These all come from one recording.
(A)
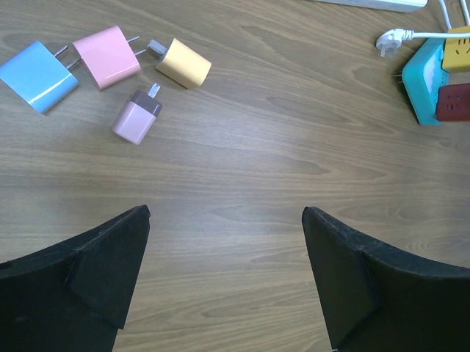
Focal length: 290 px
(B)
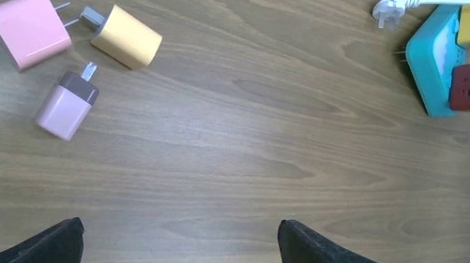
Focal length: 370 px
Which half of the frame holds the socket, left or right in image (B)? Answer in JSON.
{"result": "right"}
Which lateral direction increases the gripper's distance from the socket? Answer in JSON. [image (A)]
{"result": "left"}
